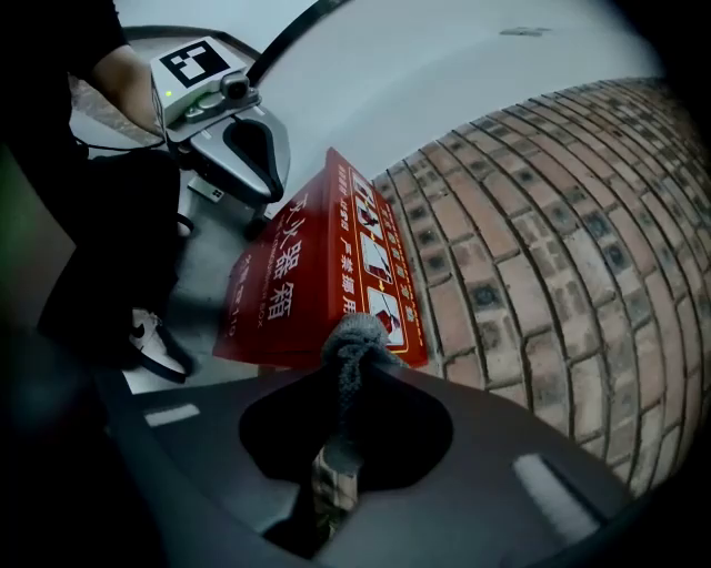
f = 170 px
1. Given pixel [459, 190] and pixel [331, 342], return the one closer to the camera. Reply in plain English.
Between pixel [459, 190] and pixel [331, 342], the one closer to the camera is pixel [331, 342].
2. Please tell me whether pixel [207, 247] or pixel [283, 280] is farther from the camera. Reply in plain English.
Of pixel [207, 247] and pixel [283, 280], the one with the larger depth is pixel [207, 247].
3. What distance separates pixel [320, 325] from the camera? Reply in plain English.
Along the camera's viewing axis, pixel [320, 325] is 5.5 inches out.
4. Does the camera see pixel [393, 201] at a greater distance than pixel [219, 261]? Return a boolean.
False
5. Find the distance between pixel [331, 342] and pixel [283, 280]. Reply in plain English.
A straight line from pixel [331, 342] to pixel [283, 280] would be 5.4 inches long.
